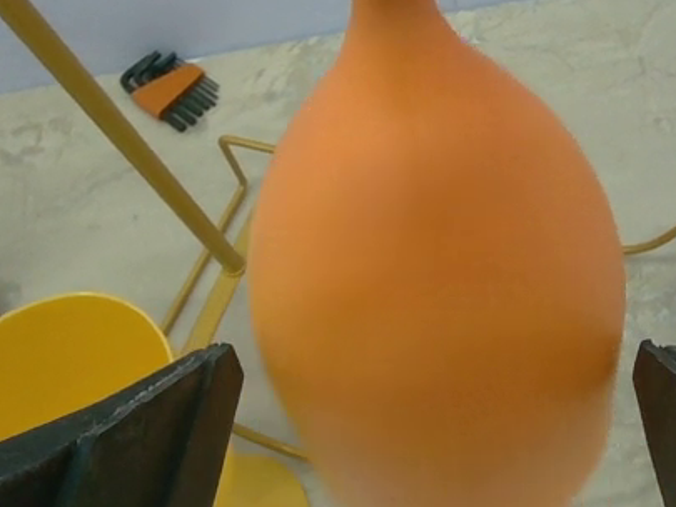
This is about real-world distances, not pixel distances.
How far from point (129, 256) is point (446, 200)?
15.15 inches

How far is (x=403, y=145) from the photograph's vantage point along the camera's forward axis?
10.6cm

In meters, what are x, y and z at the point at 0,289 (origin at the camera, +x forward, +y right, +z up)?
(0.478, -0.203, -0.021)

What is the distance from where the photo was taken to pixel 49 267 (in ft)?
1.569

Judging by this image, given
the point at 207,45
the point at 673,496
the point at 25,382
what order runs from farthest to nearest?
the point at 207,45 → the point at 25,382 → the point at 673,496

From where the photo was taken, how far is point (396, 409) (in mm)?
124

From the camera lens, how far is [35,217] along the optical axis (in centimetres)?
50.4

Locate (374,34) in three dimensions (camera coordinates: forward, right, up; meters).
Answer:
(0.101, 0.005, 0.031)

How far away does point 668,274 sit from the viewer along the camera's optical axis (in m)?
0.366

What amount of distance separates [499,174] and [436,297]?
0.022 metres

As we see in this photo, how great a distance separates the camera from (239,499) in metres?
0.366

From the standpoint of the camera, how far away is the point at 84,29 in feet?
1.759

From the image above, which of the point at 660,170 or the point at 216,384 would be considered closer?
the point at 216,384

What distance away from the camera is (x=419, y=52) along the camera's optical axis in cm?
10.2

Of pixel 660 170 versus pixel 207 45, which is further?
pixel 207 45

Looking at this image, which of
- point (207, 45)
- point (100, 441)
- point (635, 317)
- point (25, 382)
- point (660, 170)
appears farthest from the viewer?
point (207, 45)

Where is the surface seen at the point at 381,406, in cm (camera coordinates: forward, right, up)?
(12.5, 0.8, -2.6)

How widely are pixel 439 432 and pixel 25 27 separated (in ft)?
0.614

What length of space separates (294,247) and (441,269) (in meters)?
0.025

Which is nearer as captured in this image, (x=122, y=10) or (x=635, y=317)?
(x=635, y=317)

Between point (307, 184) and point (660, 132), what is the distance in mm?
364

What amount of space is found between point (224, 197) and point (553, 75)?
0.745 feet

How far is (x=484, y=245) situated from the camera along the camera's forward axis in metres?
0.112
